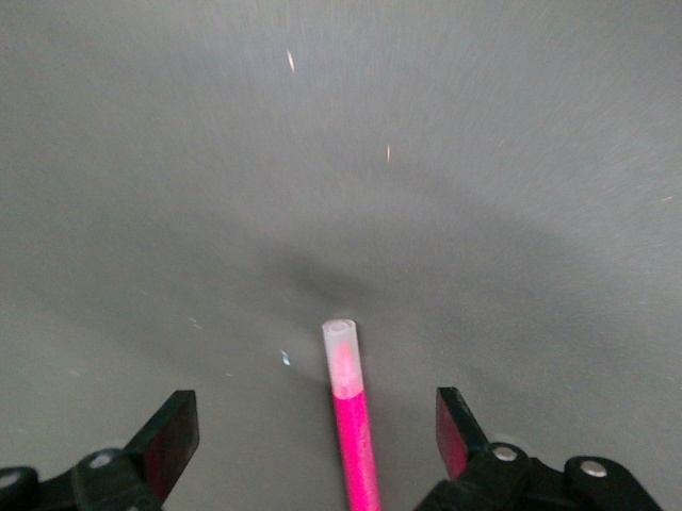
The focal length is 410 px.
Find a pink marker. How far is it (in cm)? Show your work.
Position in the image: (352, 421)
Opposite edges: (336, 418), (368, 413)
Size in pixels = √((368 - 336)² + (418 - 413)²) = 32 px
Physical size ≈ 1.6 cm
Depth = focal length × physical size / size in pixels = 410 × 1.6 / 32 = 20.5 cm
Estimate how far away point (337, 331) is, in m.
0.194
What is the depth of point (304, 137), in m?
0.175
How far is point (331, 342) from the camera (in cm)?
19.4
